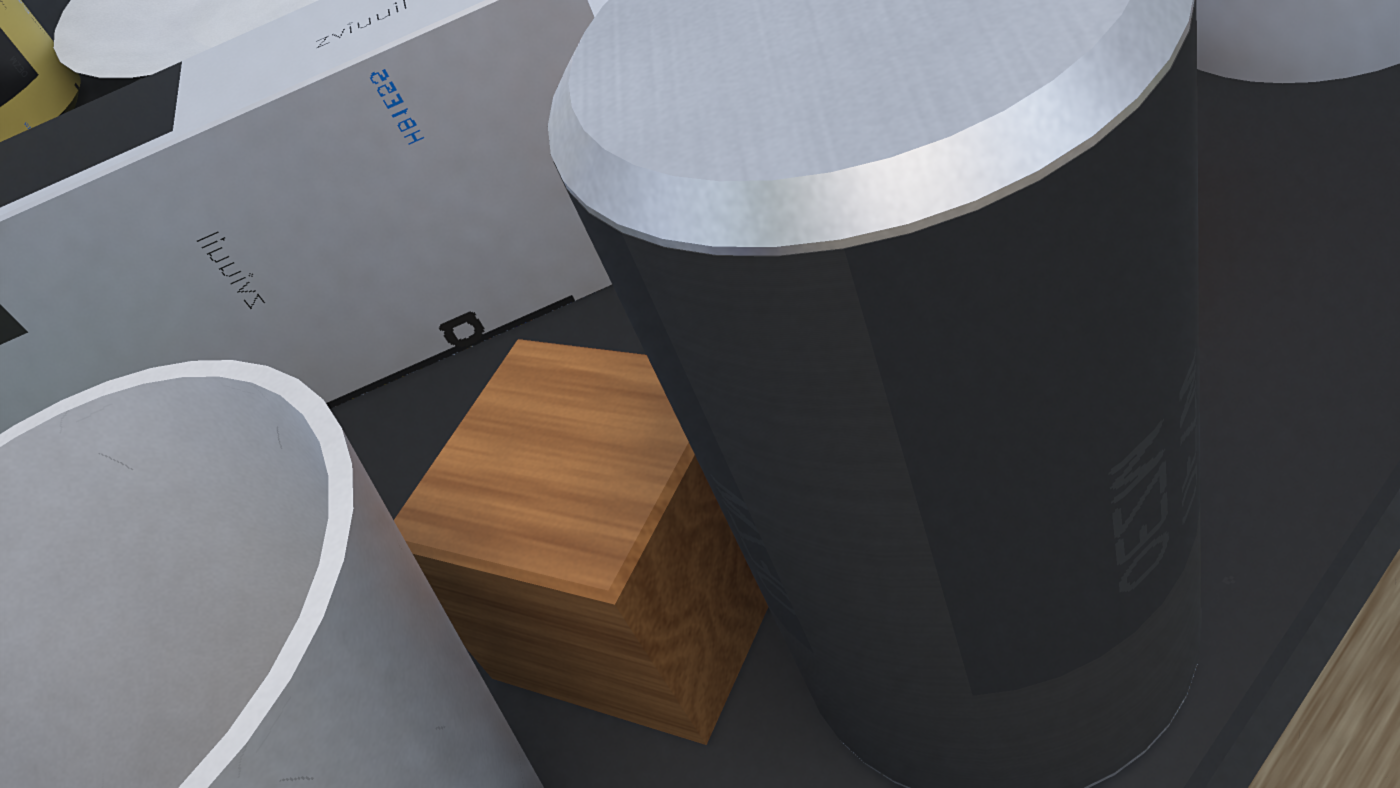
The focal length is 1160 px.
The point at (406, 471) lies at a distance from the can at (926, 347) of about 0.192 metres.
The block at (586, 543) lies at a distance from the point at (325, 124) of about 0.125 metres.
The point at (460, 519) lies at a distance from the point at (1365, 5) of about 0.222 metres.
